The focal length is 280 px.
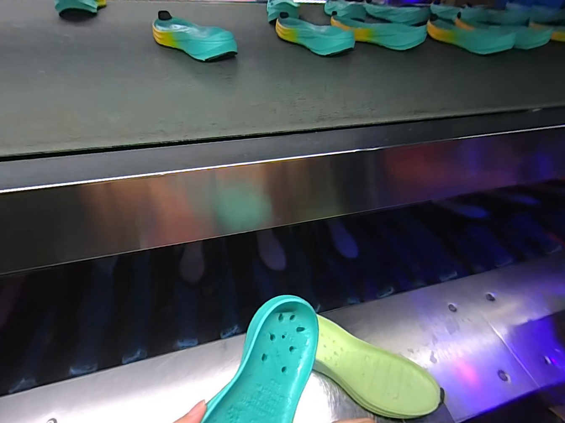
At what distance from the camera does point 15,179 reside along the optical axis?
225 mm

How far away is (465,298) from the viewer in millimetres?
648

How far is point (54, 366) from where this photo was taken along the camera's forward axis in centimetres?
54.1

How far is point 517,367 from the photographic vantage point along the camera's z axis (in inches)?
21.68

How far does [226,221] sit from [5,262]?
436 mm

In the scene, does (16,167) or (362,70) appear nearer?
(16,167)

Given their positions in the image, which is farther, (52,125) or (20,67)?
(20,67)

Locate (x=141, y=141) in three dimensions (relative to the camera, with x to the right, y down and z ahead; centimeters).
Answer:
(-13.8, -6.9, 27.5)

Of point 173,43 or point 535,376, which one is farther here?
point 535,376

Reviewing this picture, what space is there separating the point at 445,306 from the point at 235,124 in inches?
24.09

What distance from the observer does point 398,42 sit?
54.6 cm

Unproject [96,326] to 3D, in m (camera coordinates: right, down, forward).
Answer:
(-0.401, 0.248, 0.604)

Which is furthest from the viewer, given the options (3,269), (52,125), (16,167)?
(3,269)

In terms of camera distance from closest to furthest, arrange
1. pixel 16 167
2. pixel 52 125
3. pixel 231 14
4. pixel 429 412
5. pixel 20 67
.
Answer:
pixel 16 167
pixel 52 125
pixel 20 67
pixel 429 412
pixel 231 14

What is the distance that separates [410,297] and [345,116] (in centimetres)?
47.4

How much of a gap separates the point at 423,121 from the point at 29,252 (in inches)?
28.99

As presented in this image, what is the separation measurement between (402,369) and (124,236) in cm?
56.7

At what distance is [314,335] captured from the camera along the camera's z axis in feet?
0.970

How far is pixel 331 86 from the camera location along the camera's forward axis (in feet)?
1.355

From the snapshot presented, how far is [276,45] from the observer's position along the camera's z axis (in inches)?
21.31

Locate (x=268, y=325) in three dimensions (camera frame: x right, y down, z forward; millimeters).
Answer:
(-15, 118, 290)

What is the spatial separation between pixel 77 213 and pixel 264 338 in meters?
0.555

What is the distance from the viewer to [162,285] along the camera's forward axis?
678mm
